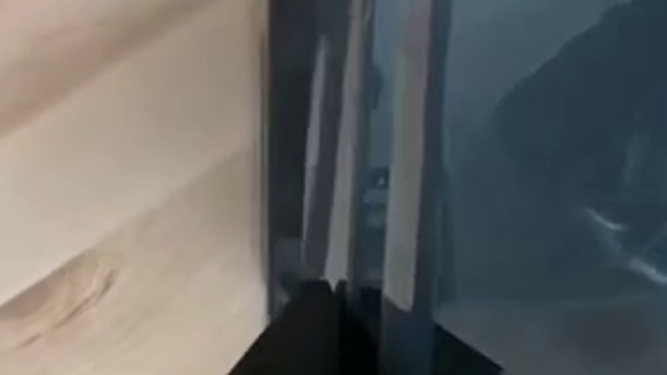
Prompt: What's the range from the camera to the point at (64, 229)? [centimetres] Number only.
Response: 21.8

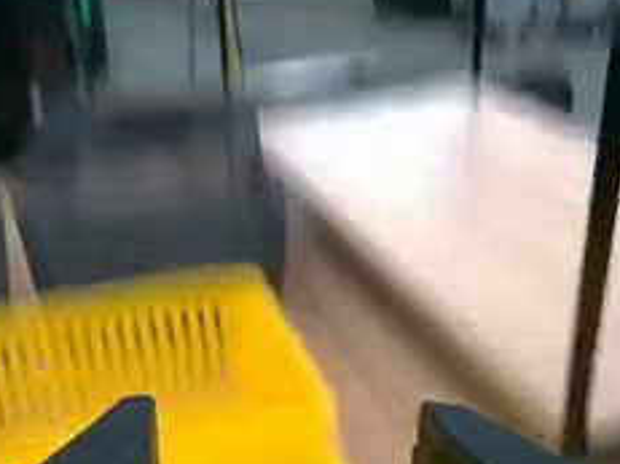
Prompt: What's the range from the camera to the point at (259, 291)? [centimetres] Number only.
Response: 36.4

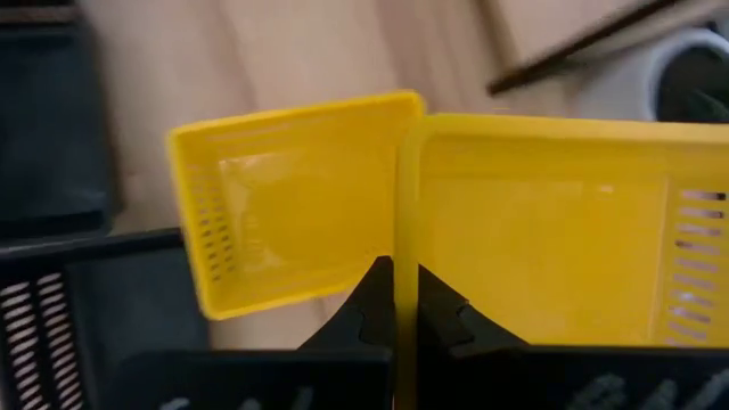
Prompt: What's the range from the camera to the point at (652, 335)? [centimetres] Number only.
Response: 15.4

